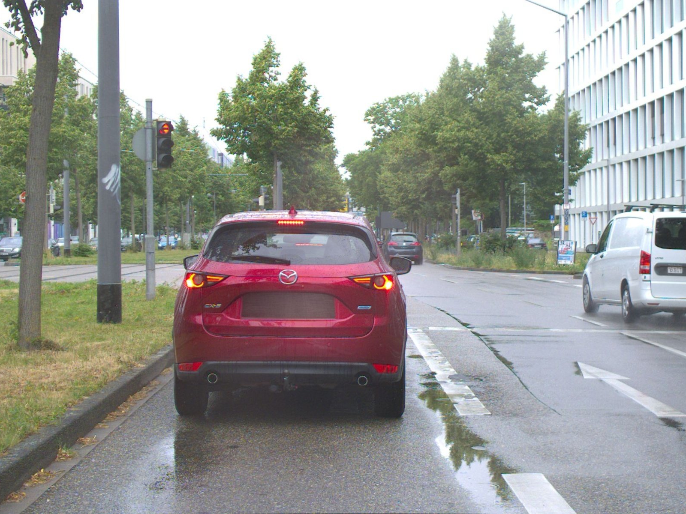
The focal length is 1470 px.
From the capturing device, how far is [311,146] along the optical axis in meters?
70.4

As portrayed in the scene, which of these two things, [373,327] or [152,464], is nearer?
[152,464]

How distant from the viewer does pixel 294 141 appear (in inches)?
2734

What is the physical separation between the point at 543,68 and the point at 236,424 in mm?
59808

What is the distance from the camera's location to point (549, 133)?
6771cm

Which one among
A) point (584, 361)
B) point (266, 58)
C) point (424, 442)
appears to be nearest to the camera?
point (424, 442)

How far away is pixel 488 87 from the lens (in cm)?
6970

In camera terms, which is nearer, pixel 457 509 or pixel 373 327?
pixel 457 509

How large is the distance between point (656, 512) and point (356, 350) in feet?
11.2

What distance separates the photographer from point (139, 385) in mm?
12734

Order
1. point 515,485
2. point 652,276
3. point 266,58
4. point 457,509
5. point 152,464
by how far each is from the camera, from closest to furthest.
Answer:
point 457,509 < point 515,485 < point 152,464 < point 652,276 < point 266,58

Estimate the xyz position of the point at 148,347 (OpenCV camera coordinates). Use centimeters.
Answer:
(-213, 99, 1611)

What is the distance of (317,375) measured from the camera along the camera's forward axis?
10.9 m

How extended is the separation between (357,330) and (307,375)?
500 millimetres

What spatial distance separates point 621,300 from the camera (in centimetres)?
2552

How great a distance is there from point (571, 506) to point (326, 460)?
2066 millimetres

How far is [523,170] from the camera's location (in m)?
68.1

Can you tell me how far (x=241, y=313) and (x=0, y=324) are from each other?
34.8 feet

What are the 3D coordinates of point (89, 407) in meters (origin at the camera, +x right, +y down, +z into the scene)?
(-1.93, 1.13, 11.19)

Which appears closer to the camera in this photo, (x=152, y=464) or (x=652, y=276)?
(x=152, y=464)

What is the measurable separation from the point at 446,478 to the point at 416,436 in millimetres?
1863

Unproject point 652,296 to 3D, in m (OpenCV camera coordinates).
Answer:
(4.87, 0.61, 23.08)

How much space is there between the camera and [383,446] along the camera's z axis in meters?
10.5
